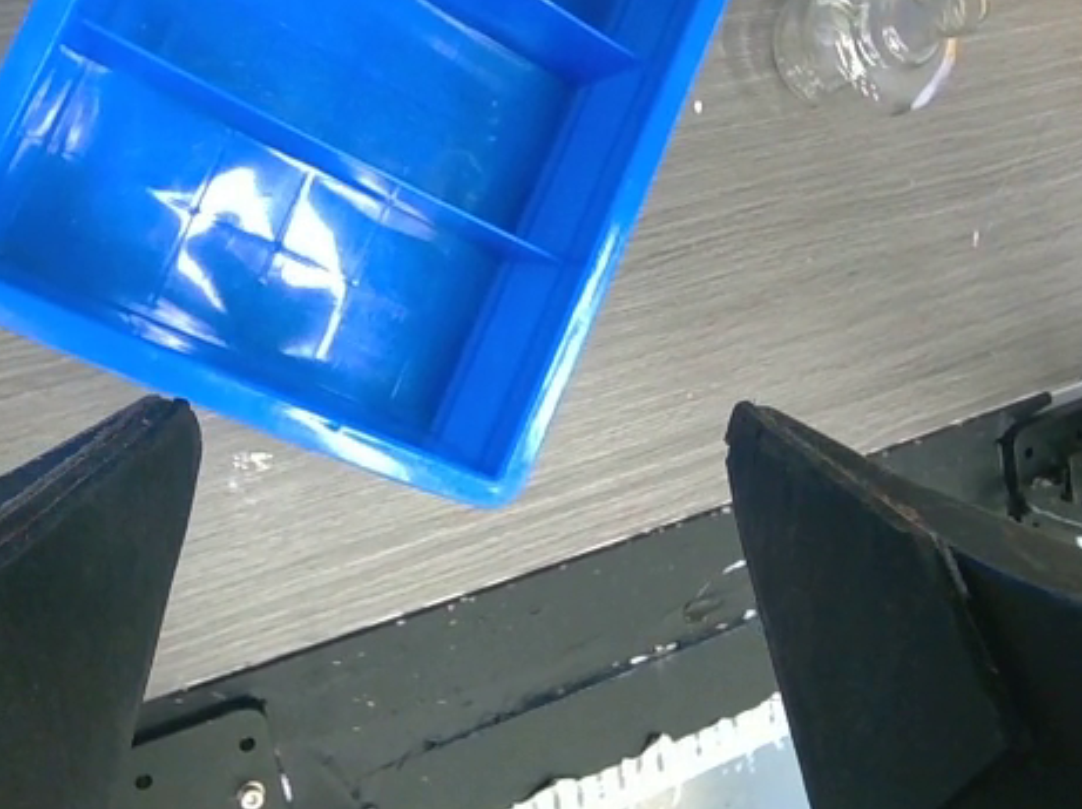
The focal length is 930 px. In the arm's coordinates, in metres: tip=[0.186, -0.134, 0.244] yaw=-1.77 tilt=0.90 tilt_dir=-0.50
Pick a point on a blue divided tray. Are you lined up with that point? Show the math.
Blue divided tray: pixel (308, 155)
Where the gripper would land if lowered straight down: (265, 331)
Offset right in the picture ≈ 0.012 m
Offset up in the picture ≈ 0.066 m
Picture right, in the arm's axes = (cos(yaw), sin(yaw)) = (cos(-1.77), sin(-1.77)) = (-0.198, -0.980)
Picture up, in the arm's axes = (-sin(yaw), cos(yaw)) = (0.980, -0.198)
Move = offset right * picture right + offset up * picture up = 0.012 * (-0.198, -0.980) + 0.066 * (0.980, -0.198) = (0.062, -0.025) m
Target = tip + move = (0.186, -0.134) + (0.062, -0.025) = (0.248, -0.159) m
Length of the move = sqrt(0.062^2 + (-0.025)^2) = 0.067 m
Lined up (within 0.02 m)? 0.067 >= 0.02, so no
